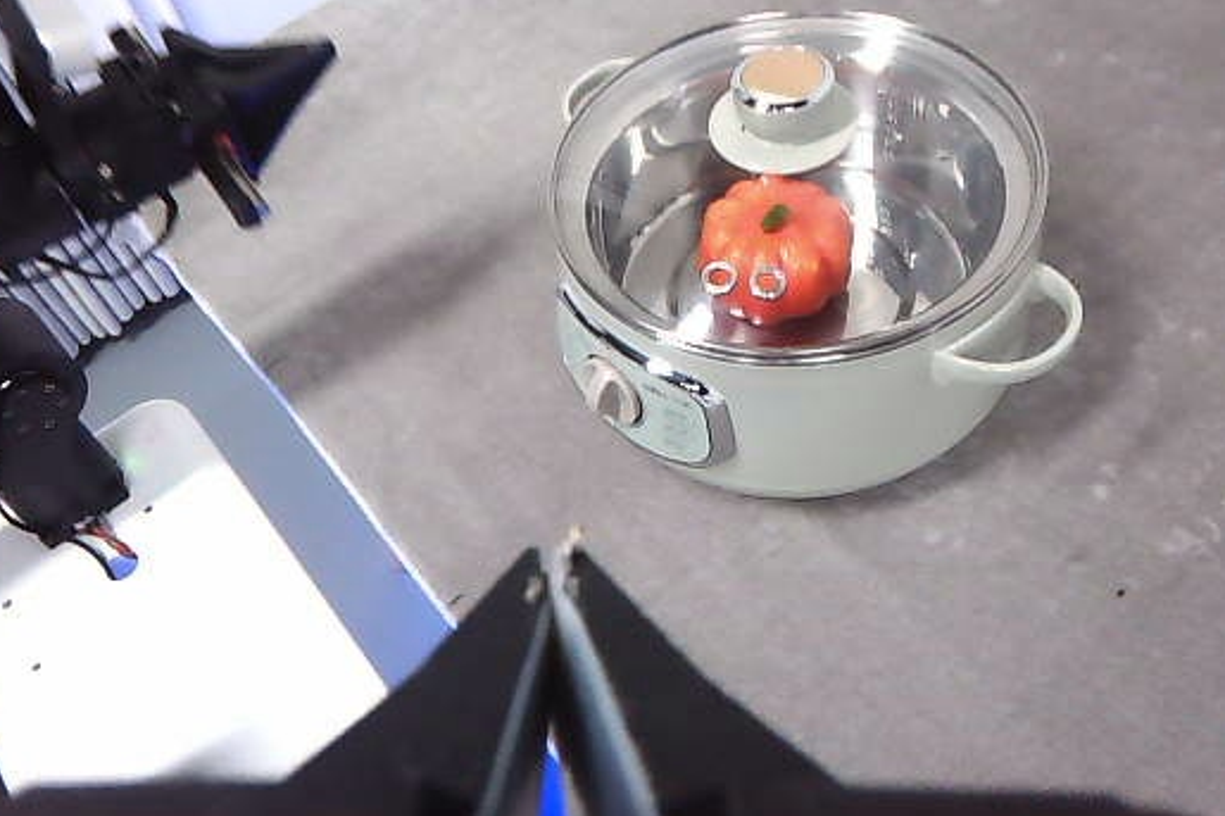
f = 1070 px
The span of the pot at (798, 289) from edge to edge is 24 cm.
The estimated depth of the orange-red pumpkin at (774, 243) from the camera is 55 cm.
